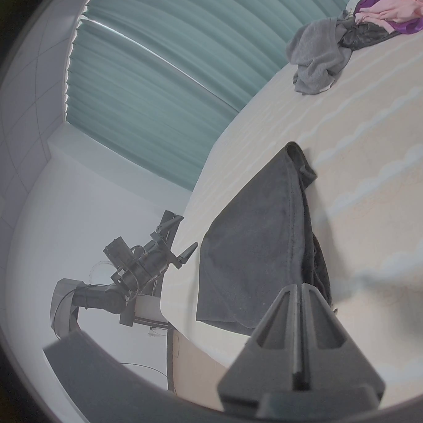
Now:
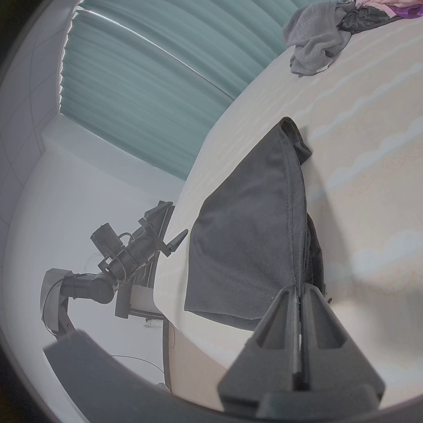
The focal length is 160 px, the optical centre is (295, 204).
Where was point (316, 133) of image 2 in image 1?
[321, 156]
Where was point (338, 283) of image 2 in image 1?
[341, 296]
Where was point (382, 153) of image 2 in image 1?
[380, 180]
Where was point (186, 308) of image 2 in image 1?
[198, 318]
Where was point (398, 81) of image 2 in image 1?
[397, 107]
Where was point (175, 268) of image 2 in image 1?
[185, 279]
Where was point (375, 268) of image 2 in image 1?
[373, 283]
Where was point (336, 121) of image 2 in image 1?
[339, 145]
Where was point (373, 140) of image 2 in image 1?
[372, 167]
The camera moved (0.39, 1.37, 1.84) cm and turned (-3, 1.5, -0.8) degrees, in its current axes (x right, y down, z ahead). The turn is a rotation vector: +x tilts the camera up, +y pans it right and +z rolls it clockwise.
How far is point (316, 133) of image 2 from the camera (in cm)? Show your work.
Same point in image 1: (321, 156)
Lens distortion: too large to triangulate
Depth by eye ~ 18.6 cm
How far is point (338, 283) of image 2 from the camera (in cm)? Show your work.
Same point in image 1: (341, 296)
Lens distortion: too large to triangulate
Depth by eye ~ 10.4 cm
